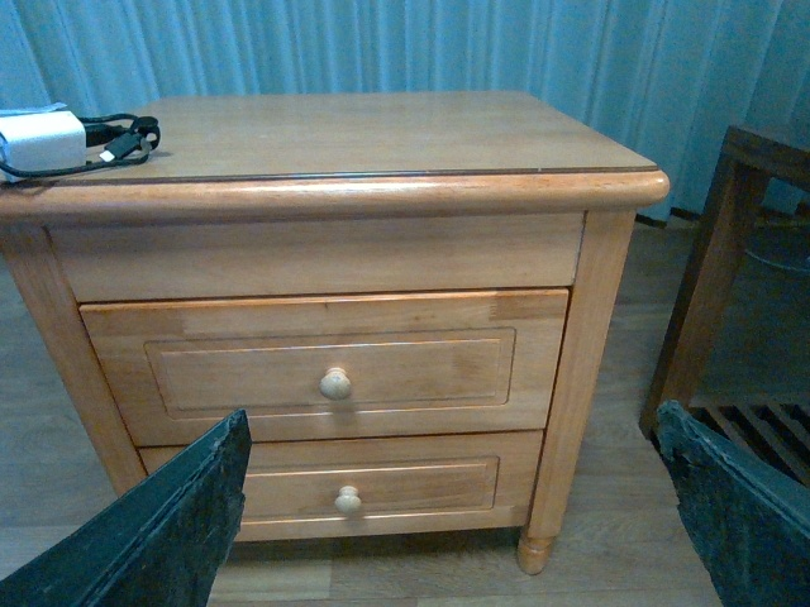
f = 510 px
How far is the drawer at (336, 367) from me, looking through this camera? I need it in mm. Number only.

411

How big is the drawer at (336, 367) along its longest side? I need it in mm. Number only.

370

